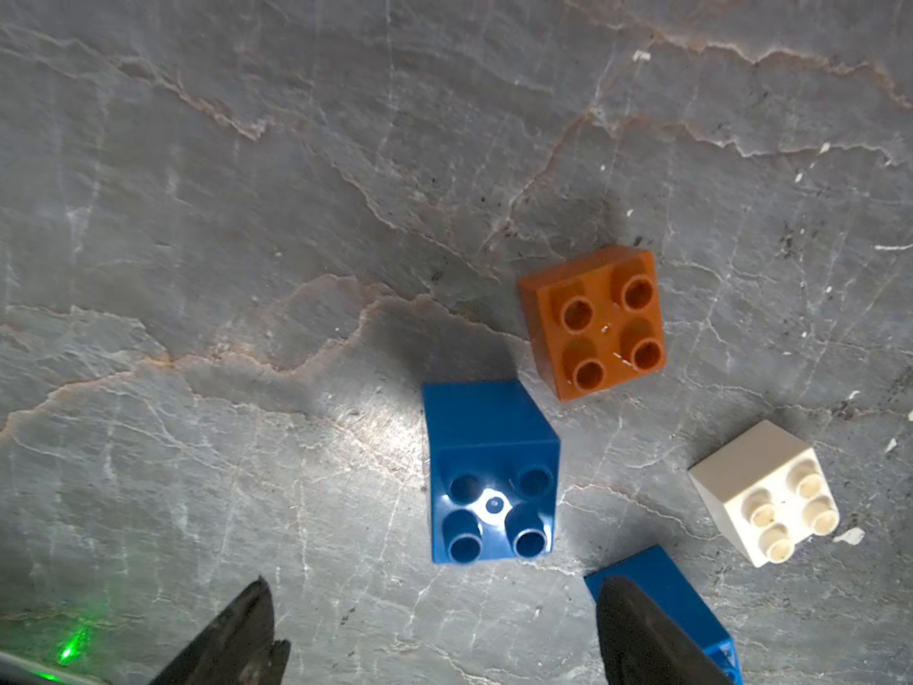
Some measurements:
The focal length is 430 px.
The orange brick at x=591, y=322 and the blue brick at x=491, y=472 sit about 4 cm from each other.
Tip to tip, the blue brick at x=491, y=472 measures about 5 cm.
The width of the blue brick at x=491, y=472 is 3 cm.
